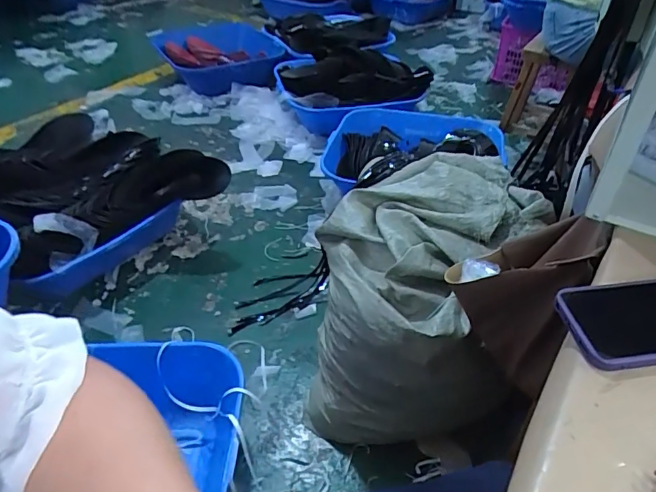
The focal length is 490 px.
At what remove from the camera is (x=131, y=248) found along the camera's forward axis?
1.263 m

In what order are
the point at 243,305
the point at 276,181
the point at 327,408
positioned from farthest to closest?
the point at 276,181 → the point at 243,305 → the point at 327,408

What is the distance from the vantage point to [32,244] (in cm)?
105.1

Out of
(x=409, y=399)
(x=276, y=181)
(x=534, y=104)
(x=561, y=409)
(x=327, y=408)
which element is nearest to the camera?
(x=561, y=409)

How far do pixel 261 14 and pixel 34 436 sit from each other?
1.459 metres

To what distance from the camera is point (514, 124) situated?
1642 millimetres

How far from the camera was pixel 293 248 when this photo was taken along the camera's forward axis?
1426 mm

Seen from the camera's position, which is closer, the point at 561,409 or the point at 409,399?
the point at 561,409

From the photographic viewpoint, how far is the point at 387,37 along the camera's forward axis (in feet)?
5.586

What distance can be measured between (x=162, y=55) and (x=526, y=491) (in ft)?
5.066

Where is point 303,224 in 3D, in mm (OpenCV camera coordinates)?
(-73, -65, 1482)

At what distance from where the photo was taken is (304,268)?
4.516 ft

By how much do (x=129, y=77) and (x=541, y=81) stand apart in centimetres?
152.6

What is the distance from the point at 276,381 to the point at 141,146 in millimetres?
664

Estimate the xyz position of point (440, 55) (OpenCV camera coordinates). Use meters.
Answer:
(0.469, -0.797, 2.007)

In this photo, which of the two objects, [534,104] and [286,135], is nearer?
[286,135]

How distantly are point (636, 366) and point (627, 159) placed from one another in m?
0.206

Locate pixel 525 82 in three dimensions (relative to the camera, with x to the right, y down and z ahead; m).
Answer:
(0.608, -0.502, 1.463)

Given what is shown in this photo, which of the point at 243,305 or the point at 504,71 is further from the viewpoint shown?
the point at 504,71

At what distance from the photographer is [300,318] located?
1275 mm

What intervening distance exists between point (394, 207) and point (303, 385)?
0.499 metres

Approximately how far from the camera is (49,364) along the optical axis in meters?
0.263

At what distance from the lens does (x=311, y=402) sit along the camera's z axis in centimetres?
109.2
